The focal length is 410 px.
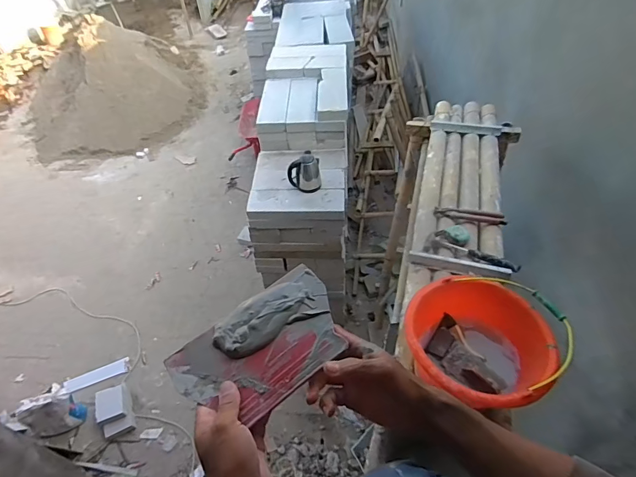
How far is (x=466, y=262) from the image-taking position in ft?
3.934

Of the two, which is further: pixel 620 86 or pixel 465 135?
pixel 465 135

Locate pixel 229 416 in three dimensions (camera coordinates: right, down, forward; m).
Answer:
(-0.093, 0.186, 0.424)

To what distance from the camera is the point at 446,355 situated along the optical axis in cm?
89.9

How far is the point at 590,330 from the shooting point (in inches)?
63.16

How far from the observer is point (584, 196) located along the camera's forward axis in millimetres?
1490

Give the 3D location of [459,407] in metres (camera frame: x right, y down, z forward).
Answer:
(0.152, 0.183, 0.447)

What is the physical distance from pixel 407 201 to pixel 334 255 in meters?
0.690

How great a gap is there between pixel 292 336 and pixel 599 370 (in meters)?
1.604

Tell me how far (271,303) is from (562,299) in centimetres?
159.5

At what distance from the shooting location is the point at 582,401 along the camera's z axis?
168.4cm

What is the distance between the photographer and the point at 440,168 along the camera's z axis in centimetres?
158.0

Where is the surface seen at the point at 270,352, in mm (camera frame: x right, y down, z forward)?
(-60, 140, 497)

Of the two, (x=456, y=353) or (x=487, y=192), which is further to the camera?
(x=487, y=192)

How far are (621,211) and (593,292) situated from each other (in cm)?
35.8

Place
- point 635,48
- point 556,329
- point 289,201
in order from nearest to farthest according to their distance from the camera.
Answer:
point 556,329
point 635,48
point 289,201

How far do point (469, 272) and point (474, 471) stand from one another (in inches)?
31.04

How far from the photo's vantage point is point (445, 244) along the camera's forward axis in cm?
125.4

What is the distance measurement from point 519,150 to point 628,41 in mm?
551

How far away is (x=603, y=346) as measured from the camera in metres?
1.564

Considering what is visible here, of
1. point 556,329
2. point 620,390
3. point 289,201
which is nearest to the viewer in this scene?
point 556,329

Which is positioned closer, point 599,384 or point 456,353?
point 456,353

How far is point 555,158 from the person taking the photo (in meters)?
1.611
